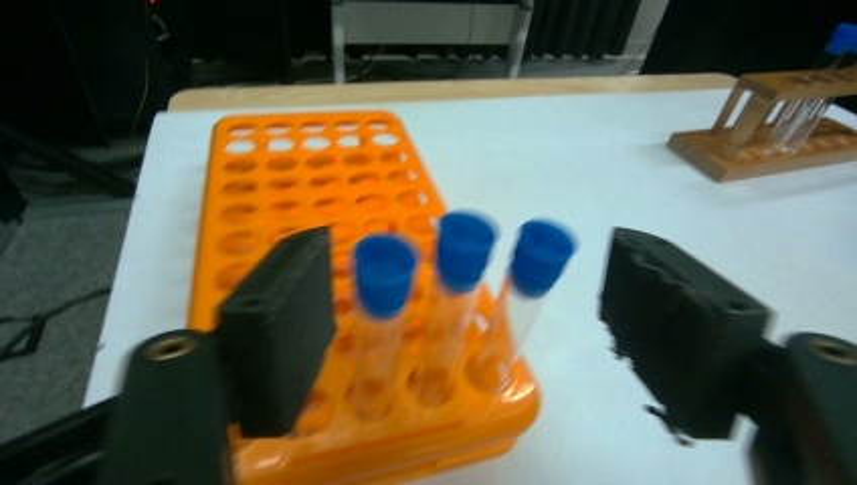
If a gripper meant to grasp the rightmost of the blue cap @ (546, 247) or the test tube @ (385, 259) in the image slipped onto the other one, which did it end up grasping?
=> The test tube.
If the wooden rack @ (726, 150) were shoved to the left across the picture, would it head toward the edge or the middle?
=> The middle.
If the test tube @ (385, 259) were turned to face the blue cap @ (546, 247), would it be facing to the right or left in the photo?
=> Right.
